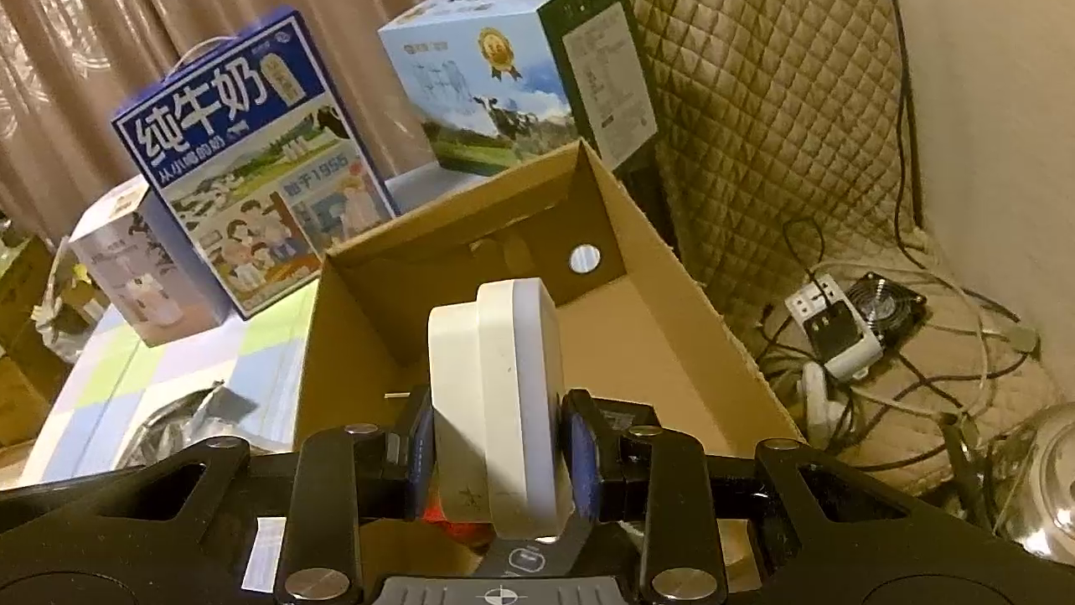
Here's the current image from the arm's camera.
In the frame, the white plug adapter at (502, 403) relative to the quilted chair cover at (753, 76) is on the left.
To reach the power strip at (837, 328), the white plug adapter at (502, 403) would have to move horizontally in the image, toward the right.
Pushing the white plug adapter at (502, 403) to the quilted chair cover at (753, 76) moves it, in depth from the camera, farther
